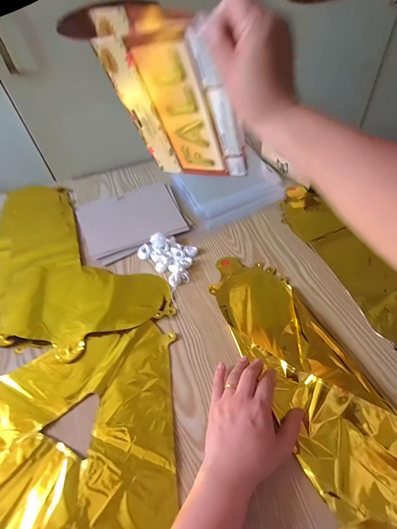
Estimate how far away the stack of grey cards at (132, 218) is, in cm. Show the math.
Edge pixels: (82, 238), (176, 201)
Physical size ~ 20.9 cm
Size in pixels = sqrt((176 - 82)**2 + (238 - 201)**2) = 101 px
Focal length ~ 290 px
Distance = focal length * physical size / size in pixels = 290 * 20.9 / 101 = 60.0 cm
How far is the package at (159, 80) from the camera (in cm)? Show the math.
Edge pixels: (133, 7), (211, 175)
Physical size ~ 24.4 cm
Size in pixels = sqrt((211 - 133)**2 + (175 - 7)**2) = 185 px
Distance = focal length * physical size / size in pixels = 290 * 24.4 / 185 = 38.2 cm
